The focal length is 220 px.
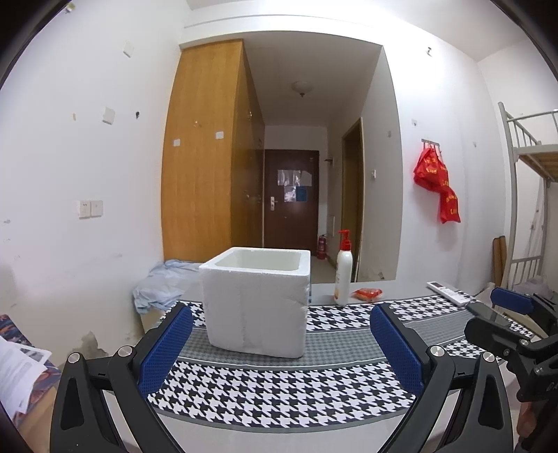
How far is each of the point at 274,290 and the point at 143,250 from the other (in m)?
1.356

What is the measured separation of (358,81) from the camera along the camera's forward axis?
190.6 cm

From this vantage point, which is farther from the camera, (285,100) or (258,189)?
(258,189)

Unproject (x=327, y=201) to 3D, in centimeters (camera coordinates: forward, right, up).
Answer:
(385.9, 87.2, 74.4)

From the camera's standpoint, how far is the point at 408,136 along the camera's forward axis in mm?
1289

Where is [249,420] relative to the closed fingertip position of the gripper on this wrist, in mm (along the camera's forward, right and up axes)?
(73, -39, -194)

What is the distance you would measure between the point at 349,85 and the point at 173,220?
2504mm

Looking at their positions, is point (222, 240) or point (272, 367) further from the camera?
point (222, 240)

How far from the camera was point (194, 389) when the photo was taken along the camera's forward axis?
9.76 inches

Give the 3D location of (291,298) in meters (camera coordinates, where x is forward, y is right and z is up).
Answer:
(0.316, 0.015, -0.085)

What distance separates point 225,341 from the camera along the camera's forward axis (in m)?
0.348

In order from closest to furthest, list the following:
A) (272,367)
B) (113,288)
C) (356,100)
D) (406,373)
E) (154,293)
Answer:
(406,373)
(272,367)
(113,288)
(154,293)
(356,100)

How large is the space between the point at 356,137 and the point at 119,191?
2.582m

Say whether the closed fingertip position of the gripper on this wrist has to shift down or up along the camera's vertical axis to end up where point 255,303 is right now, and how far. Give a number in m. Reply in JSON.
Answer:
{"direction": "down", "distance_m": 0.061}

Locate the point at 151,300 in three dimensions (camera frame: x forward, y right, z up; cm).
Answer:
(109.0, -77.5, -35.1)

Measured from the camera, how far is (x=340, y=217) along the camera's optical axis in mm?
3100

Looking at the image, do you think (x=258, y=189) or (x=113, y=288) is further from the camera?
(x=258, y=189)

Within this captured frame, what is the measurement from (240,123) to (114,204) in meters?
1.213

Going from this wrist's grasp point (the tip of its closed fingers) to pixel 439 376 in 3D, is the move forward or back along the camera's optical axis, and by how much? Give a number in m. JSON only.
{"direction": "back", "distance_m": 0.083}

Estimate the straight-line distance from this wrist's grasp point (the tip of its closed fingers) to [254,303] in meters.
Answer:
0.208

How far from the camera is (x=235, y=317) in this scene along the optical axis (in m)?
0.334

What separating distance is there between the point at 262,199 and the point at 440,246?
10.184 ft

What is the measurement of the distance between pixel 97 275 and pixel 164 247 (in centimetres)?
76.1

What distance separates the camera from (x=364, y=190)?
2.122 meters

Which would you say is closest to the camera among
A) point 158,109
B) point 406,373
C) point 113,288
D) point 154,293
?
point 406,373

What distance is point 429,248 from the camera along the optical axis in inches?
56.33

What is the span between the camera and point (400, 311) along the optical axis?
482 millimetres
